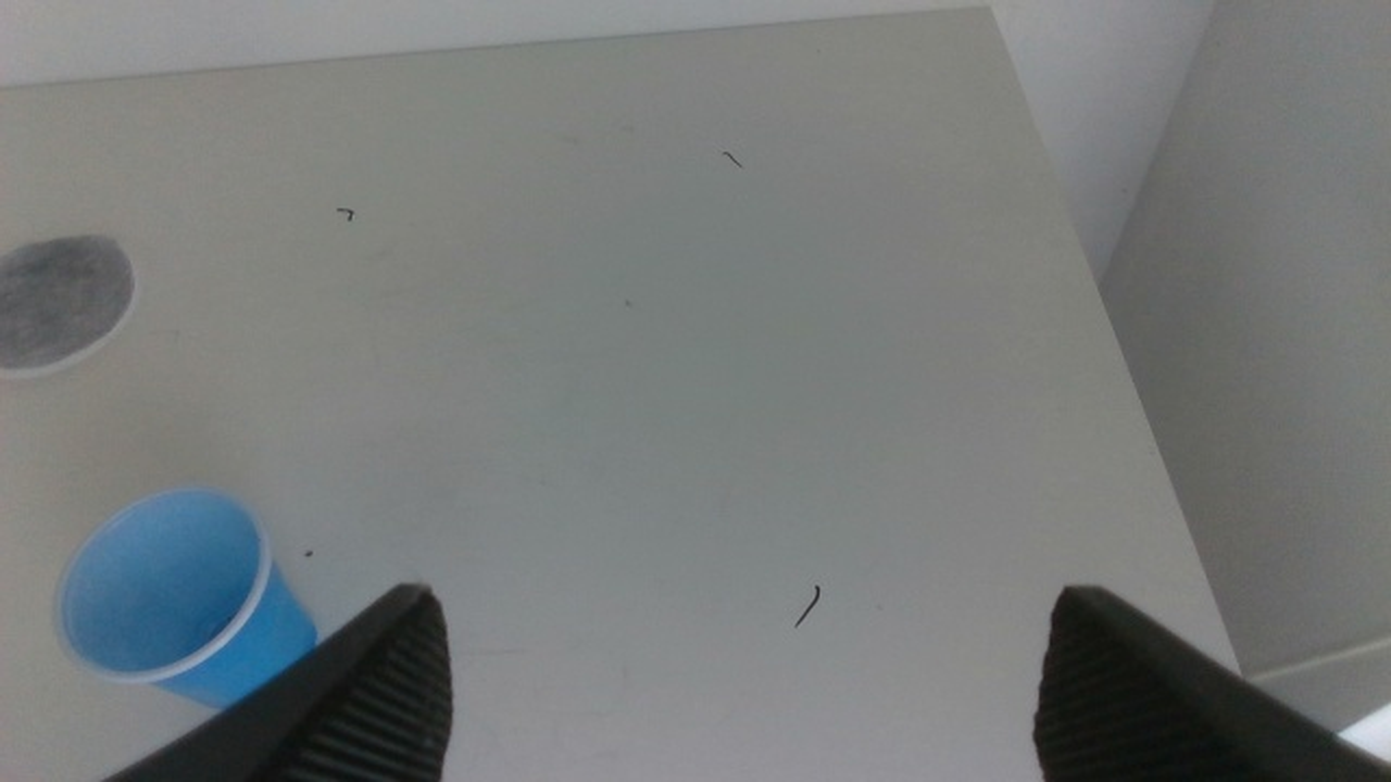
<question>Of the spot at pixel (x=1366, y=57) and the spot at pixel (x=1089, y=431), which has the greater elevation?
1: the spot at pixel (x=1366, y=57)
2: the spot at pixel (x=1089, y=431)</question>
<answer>1</answer>
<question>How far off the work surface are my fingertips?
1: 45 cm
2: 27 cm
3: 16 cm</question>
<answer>2</answer>
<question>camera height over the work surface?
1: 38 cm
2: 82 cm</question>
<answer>1</answer>
